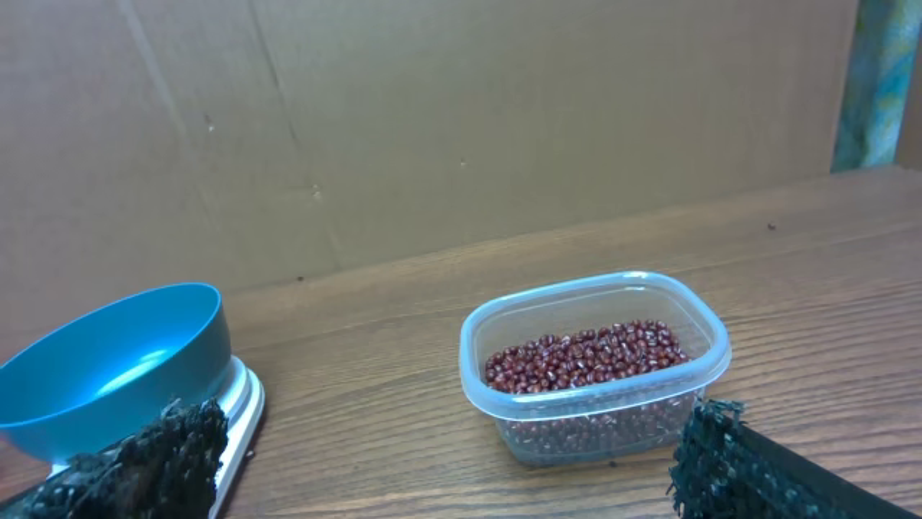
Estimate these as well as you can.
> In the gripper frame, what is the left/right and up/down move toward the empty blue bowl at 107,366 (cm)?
left: 30.7, then down: 18.4
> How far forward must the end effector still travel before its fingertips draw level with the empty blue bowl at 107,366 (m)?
0.255
